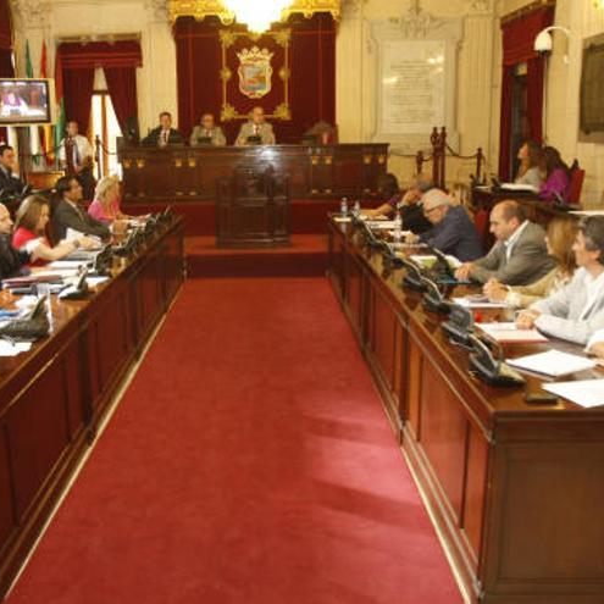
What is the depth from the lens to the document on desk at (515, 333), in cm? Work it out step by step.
Opposite edges: (476, 324), (547, 339)
Real span across the line of sight ≈ 30.9 cm
Apparent span = √((547 - 476)² + (339 - 324)²) = 73 px
Focal length ≈ 800 px
Distance from the camera = focal length × real span / apparent span = 800 × 30.9 / 73 = 338.6 cm
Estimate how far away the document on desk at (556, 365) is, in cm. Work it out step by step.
Opposite edges: (506, 362), (595, 365)
Real span across the line of sight ≈ 32.4 cm
Apparent span = √((595 - 506)² + (365 - 362)²) = 89 px
Distance from the camera = focal length × real span / apparent span = 800 × 32.4 / 89 = 291.2 cm
